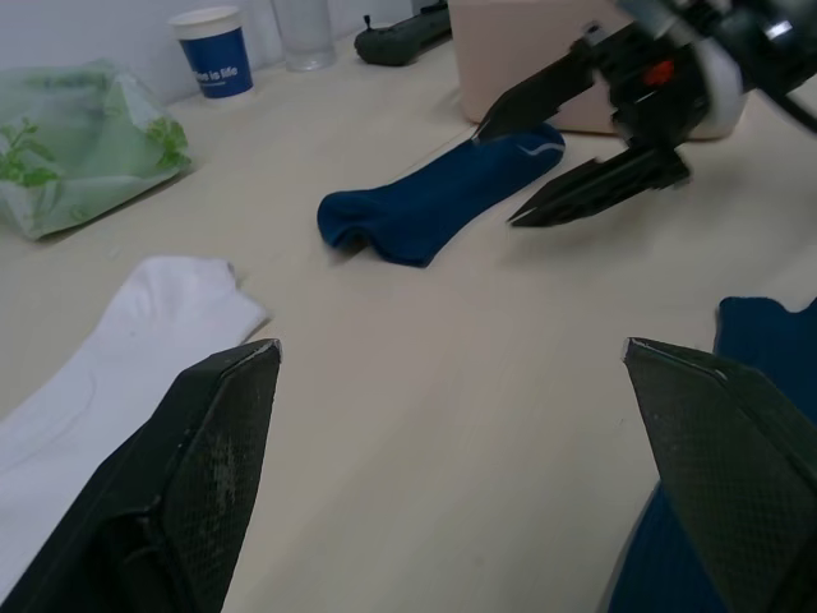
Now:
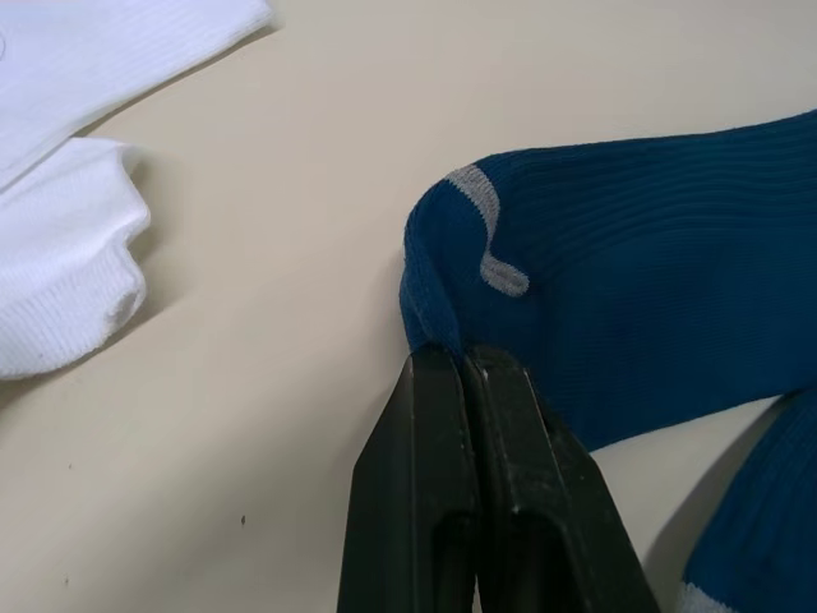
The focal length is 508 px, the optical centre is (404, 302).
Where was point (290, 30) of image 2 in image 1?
[284, 316]
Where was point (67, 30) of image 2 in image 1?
[132, 355]
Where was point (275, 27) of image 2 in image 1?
[273, 317]
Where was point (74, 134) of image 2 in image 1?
hidden
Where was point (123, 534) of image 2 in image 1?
out of view
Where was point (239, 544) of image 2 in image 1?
out of view
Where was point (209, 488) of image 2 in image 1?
out of view
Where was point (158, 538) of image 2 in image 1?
out of view
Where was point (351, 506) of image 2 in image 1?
on the gripper
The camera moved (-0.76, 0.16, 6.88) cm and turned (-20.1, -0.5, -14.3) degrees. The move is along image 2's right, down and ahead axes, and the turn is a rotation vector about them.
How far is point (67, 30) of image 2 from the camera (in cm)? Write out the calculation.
In image 1: (132, 355)
Lens distortion: small
With the camera's turn undone = (132, 355) rotated by (20.1, 0.5, 14.3) degrees = (142, 103)
Parallax in x = 142 - 67 = 75 px
Pixels from centre = 142 - 404 = -262 px
Depth = (focal length · move right - pixels from centre · move ahead) / parallax = (508 · (-0.76) - (-262) · 6.88) / 75 = (-386.08 - (-1802.56)) / 75 = 1416.48 / 75 = 18.9 cm
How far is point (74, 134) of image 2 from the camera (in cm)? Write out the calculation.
In image 1: hidden, so can't triangulate
Estimated depth ≈ 16.1 cm
